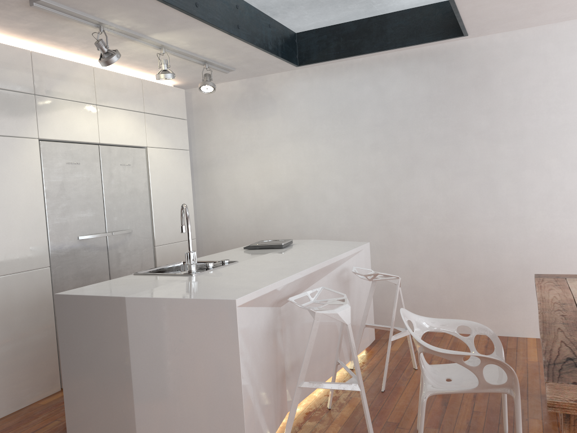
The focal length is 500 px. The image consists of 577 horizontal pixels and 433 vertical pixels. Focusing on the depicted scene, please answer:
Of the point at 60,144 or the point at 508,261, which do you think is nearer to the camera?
the point at 60,144

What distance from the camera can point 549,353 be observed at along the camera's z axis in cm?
168

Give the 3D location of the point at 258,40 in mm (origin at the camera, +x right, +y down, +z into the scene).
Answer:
(-236, -1408, 3995)

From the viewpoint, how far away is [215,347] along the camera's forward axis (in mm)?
2251

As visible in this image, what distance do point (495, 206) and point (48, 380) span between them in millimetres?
3700

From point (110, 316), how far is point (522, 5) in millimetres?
3297

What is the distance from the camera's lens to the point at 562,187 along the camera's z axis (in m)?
3.95

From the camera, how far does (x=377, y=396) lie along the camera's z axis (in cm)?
318

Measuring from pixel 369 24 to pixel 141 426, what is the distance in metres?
3.63

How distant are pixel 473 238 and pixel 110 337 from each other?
310 cm

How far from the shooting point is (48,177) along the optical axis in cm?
362

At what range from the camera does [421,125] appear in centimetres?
438

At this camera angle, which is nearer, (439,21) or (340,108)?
(439,21)

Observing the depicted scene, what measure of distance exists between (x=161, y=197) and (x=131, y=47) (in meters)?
1.43

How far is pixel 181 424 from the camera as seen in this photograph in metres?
2.29

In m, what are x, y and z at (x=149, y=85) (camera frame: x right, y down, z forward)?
(-1.28, -1.21, 4.62)

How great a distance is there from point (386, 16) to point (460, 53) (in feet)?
2.31

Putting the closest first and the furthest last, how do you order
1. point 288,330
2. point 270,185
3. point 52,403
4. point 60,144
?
point 288,330
point 52,403
point 60,144
point 270,185

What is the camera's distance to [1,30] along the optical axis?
10.7ft

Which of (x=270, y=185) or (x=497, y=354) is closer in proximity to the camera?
(x=497, y=354)

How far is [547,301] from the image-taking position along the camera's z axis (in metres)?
2.37

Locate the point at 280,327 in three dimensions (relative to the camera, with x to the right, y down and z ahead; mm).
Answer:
(-47, 634, 2846)

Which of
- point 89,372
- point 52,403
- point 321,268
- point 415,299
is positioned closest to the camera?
point 89,372
